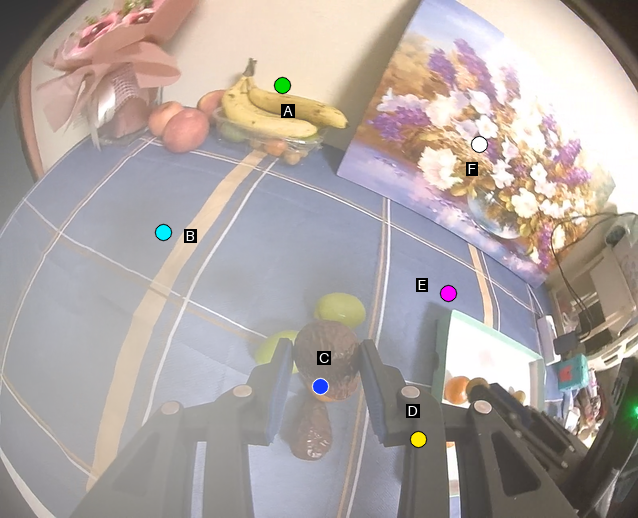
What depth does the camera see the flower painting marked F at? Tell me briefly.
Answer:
It's roughly 29.2 cm from the lens.
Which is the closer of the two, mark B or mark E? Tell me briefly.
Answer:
That would be mark B.
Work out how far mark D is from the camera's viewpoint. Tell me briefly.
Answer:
Somewhere near 5.2 cm.
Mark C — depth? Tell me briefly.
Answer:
About 11.3 cm.
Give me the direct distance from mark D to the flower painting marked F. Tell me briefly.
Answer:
My estimate is 42.4 cm.
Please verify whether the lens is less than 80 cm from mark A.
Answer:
Yes.
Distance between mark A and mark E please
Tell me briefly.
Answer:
It's about 45.1 cm.
